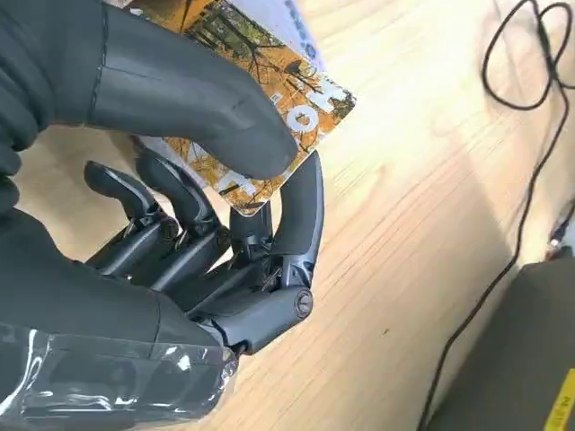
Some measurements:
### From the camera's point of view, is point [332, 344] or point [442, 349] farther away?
point [442, 349]

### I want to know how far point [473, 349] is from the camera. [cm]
38.3 cm

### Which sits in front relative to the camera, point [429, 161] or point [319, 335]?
point [319, 335]

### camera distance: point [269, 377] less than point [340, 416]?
yes

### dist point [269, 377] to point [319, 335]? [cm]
4.5 cm

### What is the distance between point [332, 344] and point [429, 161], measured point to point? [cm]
17.9 cm

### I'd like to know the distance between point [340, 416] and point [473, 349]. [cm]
17.8 cm

